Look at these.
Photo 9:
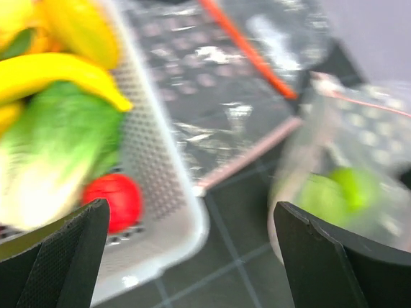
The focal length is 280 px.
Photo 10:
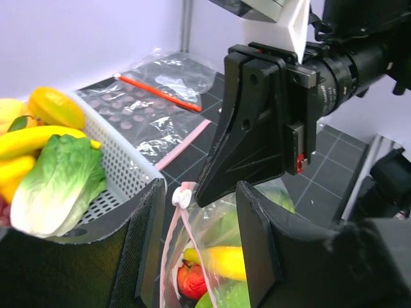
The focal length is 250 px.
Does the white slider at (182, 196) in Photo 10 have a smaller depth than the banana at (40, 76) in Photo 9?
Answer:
yes
